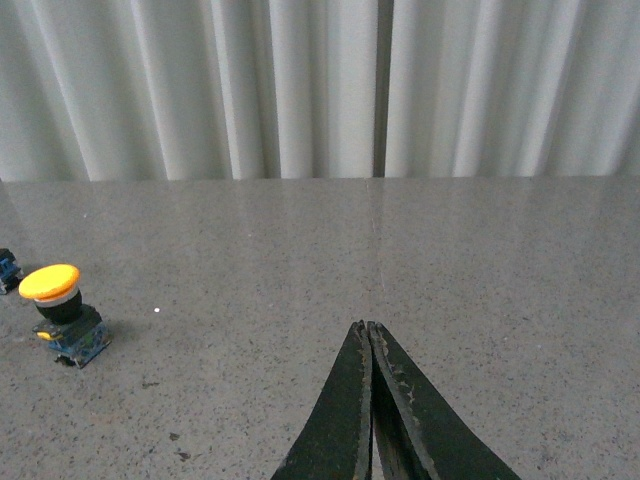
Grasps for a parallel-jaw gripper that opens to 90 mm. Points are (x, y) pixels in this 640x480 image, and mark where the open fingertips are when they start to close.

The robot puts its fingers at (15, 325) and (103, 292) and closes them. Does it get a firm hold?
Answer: Yes

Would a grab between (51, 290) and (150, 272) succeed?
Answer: No

